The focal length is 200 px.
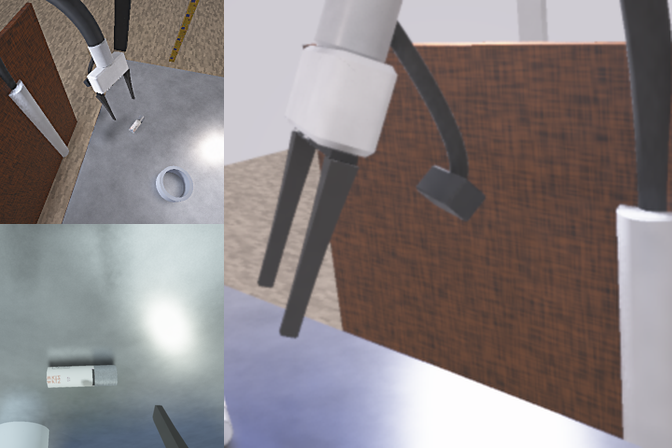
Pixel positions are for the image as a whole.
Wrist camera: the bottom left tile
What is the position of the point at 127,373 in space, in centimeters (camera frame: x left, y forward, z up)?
(-1.7, 23.1, -4.2)

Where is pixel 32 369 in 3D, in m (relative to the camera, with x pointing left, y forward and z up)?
(0.084, 0.202, -0.036)

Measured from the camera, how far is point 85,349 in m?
0.190

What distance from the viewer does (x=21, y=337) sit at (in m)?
0.165

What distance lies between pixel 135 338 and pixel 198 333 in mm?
56

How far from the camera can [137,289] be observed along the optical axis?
147 millimetres

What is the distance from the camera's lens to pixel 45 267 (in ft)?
0.402

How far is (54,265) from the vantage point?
0.123 m

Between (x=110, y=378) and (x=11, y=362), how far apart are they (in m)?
0.101

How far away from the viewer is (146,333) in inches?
7.25

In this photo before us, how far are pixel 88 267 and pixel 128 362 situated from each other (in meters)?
0.118

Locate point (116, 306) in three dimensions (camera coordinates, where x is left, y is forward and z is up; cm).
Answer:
(-0.3, 15.6, 2.2)

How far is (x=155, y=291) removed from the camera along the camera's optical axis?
5.95 inches

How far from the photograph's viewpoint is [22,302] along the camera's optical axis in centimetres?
13.9

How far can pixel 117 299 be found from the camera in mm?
151
